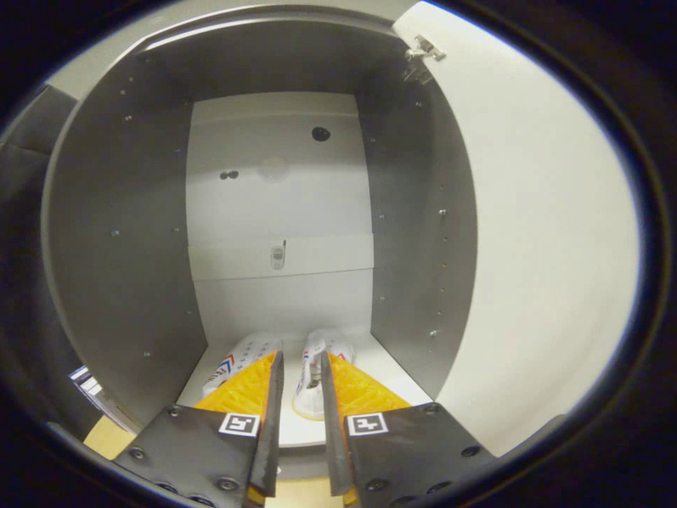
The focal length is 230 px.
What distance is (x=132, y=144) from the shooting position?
15.6cm

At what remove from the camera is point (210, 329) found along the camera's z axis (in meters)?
0.381

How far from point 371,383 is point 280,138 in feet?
1.481

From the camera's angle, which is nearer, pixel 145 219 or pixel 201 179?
pixel 145 219

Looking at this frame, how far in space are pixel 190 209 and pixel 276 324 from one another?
0.977 feet

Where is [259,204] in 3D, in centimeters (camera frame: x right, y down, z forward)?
(-13.7, -10.3, 38.5)

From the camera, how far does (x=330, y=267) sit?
428 mm

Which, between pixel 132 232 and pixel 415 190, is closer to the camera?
pixel 132 232

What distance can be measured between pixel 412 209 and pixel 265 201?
25.1 centimetres

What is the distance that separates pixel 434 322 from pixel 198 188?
1.443 feet

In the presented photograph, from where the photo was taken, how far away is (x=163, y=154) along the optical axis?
23.9cm

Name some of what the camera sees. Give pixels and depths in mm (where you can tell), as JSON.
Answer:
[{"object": "white back panel", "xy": [281, 197], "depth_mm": 394}, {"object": "shoe cabinet", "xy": [132, 247], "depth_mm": 180}, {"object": "cabinet door", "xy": [556, 247]}, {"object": "bottom shelf", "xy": [393, 374], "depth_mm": 289}, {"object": "door hinge", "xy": [426, 50]}]

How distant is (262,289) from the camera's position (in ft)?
1.319

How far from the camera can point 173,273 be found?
285 millimetres

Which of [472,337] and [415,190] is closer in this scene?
[472,337]

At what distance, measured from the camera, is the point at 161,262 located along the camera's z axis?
250mm

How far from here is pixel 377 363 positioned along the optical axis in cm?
32.5

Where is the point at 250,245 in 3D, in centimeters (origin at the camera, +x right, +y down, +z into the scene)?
(-15.4, -1.8, 38.8)
